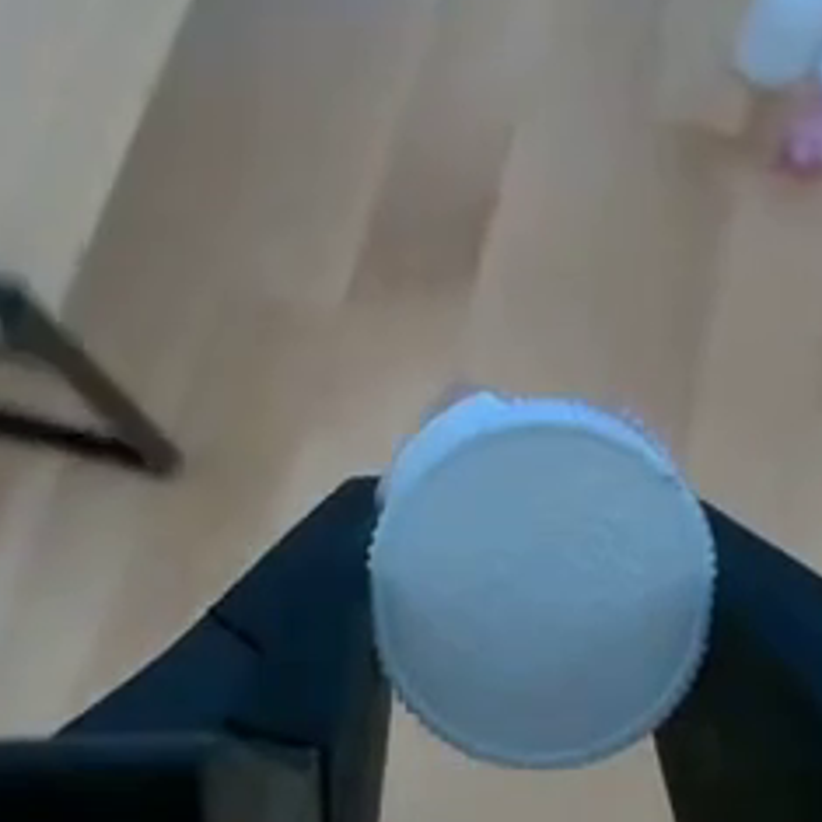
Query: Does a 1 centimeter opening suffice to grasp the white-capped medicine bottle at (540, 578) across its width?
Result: No
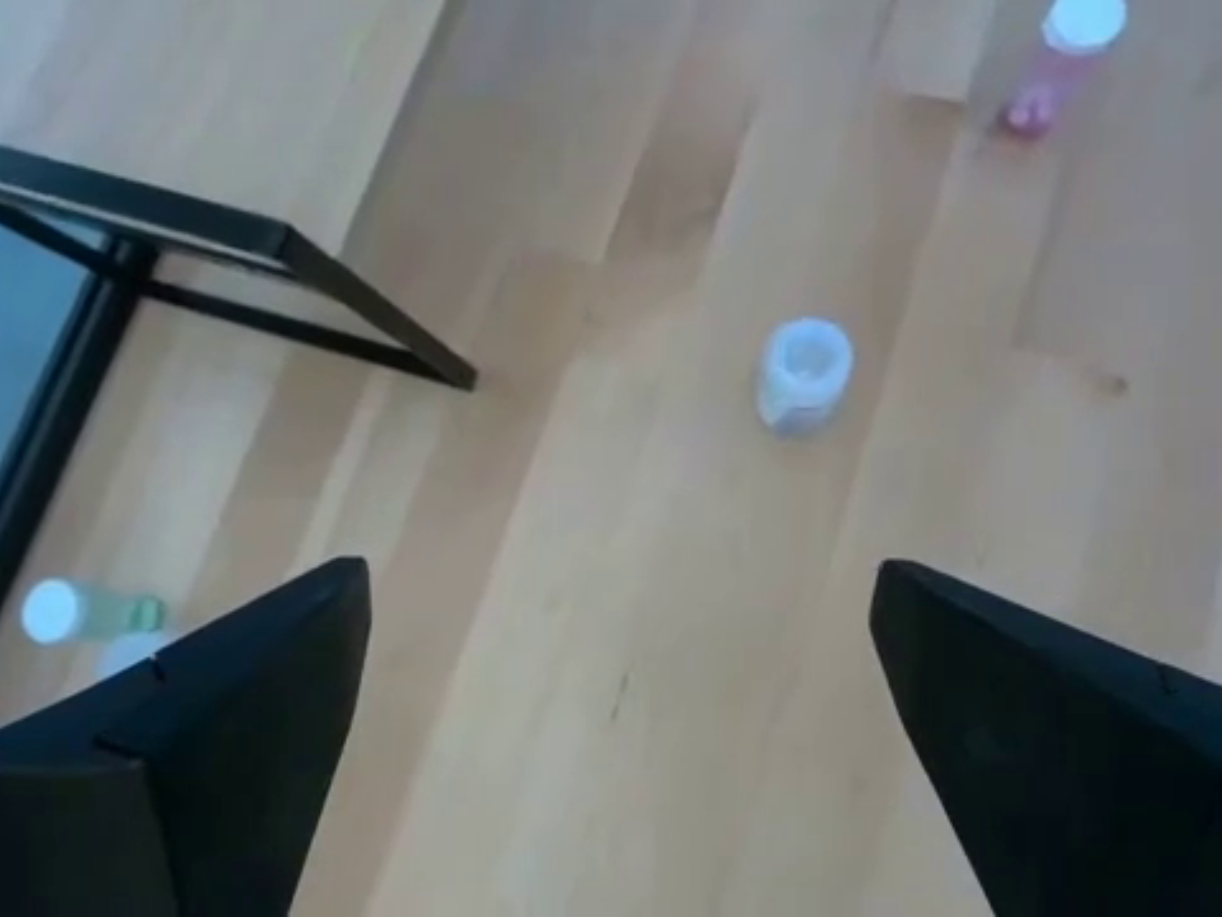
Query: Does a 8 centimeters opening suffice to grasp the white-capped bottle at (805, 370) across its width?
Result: Yes
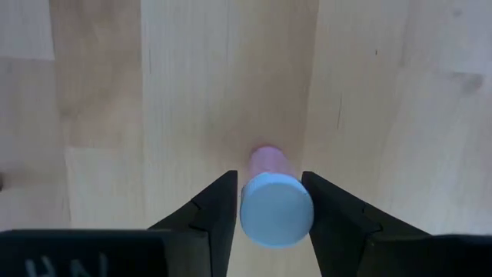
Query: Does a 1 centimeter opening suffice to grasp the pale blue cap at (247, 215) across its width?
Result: No
